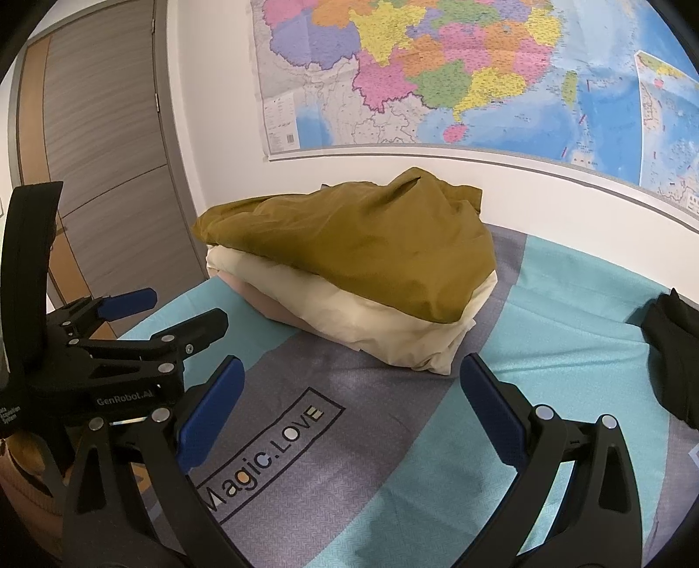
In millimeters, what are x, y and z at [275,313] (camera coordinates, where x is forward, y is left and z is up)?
(281, 82, -35)

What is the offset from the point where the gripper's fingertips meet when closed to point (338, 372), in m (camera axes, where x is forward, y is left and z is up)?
(0.095, 0.013, -0.042)

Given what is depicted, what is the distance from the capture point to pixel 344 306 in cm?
22.0

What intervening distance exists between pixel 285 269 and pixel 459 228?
0.180 meters

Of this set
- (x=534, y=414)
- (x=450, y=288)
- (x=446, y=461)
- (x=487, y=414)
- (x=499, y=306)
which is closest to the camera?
(x=534, y=414)

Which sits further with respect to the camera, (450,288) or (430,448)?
(450,288)

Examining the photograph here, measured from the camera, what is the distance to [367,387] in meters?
0.207

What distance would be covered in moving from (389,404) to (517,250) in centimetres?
26.8

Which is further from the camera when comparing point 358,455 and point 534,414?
point 358,455

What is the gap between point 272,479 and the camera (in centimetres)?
14.5

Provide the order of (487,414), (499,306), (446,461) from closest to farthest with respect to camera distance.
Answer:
(487,414), (446,461), (499,306)

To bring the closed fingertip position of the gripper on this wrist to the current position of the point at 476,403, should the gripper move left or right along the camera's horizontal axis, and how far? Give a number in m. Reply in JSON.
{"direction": "right", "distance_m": 0.049}

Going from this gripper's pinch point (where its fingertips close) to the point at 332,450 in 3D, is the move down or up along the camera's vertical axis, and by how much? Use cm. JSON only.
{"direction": "down", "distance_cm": 8.4}

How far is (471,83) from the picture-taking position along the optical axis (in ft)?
0.847

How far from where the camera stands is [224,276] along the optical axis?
1.225ft

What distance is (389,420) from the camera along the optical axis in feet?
0.587

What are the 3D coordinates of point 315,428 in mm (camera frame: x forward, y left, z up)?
(180, 28, -112)

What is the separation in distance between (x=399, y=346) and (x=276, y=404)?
0.113 metres

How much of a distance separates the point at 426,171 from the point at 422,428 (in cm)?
32.8

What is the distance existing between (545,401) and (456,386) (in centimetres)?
8.0

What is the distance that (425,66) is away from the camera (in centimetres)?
28.2

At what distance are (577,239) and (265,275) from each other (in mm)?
384

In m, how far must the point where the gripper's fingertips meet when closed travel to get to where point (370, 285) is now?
0.087

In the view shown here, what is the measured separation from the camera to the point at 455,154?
33.2 cm

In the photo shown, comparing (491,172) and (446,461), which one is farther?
(491,172)

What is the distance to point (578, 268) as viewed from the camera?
25.7cm

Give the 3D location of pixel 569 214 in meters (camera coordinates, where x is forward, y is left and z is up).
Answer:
(0.253, -0.278, 0.084)
